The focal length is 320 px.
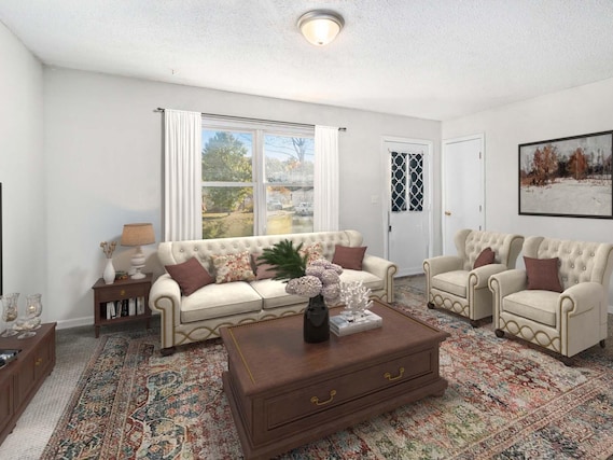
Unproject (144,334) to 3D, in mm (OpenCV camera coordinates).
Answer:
(-1691, 1093, 3291)

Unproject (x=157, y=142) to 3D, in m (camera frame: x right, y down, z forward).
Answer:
(-1.78, -1.04, 3.77)

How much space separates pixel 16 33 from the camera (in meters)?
2.71

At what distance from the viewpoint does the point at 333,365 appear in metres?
1.83

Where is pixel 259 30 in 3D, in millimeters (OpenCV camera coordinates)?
(-404, -1689, 2686)

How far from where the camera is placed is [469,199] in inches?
214

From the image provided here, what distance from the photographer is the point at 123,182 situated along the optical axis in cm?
362

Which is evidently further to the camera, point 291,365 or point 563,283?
point 563,283

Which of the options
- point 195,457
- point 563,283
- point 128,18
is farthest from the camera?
point 563,283

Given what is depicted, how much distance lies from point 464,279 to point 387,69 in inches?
98.9

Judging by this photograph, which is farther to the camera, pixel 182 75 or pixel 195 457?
pixel 182 75

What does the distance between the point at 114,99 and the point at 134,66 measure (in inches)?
19.5

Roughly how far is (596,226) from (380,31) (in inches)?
141

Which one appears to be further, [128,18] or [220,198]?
[220,198]

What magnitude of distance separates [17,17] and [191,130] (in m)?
1.71

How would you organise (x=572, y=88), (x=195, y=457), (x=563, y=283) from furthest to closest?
(x=572, y=88) → (x=563, y=283) → (x=195, y=457)

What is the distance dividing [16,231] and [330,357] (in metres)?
2.89

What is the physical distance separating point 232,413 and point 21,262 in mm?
2399

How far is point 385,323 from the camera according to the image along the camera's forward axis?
240 cm

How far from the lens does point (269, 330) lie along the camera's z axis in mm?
2314

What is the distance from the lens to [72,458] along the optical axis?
1.70 metres

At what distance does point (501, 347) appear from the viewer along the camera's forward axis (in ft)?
9.72

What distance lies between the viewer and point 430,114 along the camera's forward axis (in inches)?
211
